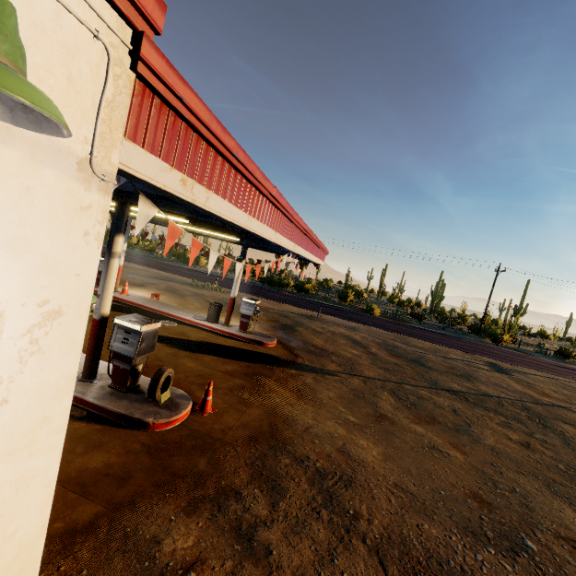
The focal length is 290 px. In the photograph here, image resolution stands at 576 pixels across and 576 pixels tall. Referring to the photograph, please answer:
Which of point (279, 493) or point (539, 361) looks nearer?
point (279, 493)

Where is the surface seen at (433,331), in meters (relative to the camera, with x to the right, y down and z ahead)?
(14.53, 4.34, 29.36)

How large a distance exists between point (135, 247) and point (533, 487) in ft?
149

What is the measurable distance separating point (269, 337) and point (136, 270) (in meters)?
15.8

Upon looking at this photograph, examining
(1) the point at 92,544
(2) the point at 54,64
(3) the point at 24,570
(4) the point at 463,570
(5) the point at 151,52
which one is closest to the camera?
(2) the point at 54,64

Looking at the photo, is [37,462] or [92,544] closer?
[37,462]

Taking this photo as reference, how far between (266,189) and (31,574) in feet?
14.7

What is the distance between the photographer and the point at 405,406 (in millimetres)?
9675

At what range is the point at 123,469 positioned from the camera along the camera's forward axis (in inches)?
178

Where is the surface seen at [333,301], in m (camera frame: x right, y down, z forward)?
(5.38, 1.67, 35.08)

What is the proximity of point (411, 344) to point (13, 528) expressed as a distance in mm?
20364

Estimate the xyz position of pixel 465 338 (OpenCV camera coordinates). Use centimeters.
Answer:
(1817, 520, 3005)

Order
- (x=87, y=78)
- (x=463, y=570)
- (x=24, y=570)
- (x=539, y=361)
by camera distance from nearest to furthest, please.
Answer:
1. (x=87, y=78)
2. (x=24, y=570)
3. (x=463, y=570)
4. (x=539, y=361)

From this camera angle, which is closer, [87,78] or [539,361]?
[87,78]

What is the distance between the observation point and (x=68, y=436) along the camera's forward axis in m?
4.91

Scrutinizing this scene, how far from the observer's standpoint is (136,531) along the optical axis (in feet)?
12.0

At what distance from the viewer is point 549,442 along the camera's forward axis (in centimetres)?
919

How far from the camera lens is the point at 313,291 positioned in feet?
127

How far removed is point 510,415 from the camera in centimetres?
1085

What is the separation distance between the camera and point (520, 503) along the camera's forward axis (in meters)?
5.98

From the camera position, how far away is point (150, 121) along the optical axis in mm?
2130

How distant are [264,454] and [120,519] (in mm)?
2583

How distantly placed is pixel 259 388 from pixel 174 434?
10.7ft
